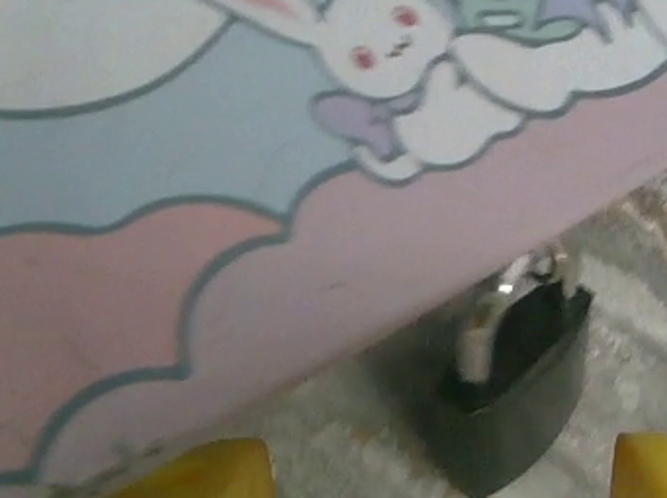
Which sits further from the lens, the spot at pixel (666, 325) or the spot at pixel (358, 385)? -> the spot at pixel (666, 325)
How far into the scene is the spot at pixel (409, 168), counting from the camera? -> 6.7 cm
Let me know the depth of the spot at pixel (587, 159). -> 7.3 cm
